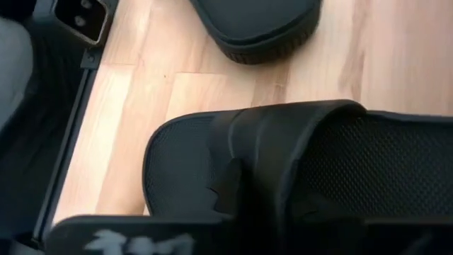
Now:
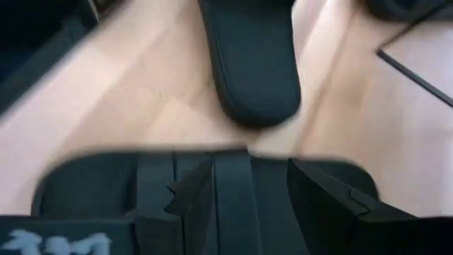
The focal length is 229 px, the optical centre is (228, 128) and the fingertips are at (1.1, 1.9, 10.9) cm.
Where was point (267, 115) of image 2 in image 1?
[272, 33]
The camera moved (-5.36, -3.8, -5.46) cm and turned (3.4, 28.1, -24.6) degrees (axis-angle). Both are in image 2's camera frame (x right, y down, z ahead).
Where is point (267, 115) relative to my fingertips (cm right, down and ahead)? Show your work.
Same point in image 1: (272, 33)
Lens distortion: small
With the camera's turn undone = (272, 33) rotated by (-3.4, -28.1, 24.6) degrees = (193, 52)
Parallax in x = 193 - 267 = -74 px
Pixels from centre = 193 - 228 = -35 px
Depth = (focal length · move right - pixels from centre · move ahead) / parallax = (229 · (-5.36) - (-35) · (-5.46)) / (-74) = (-1227.44 - 191.1) / (-74) = -1418.54 / (-74) = 19.2 cm
Right of the camera = (x - centre x) · depth / focal length = (267 - 228) · 19.2 / 229 = 3.3 cm
Down from the camera = (y - centre y) · depth / focal length = (115 - 128) · 19.2 / 229 = -1.1 cm
Offset = (right, down, depth) - fingertips = (3.3, -1.1, 19.2) - (1.1, 1.9, 10.9) = (2.2, -3.0, 8.3) cm
Is that point where the fingertips would close? no
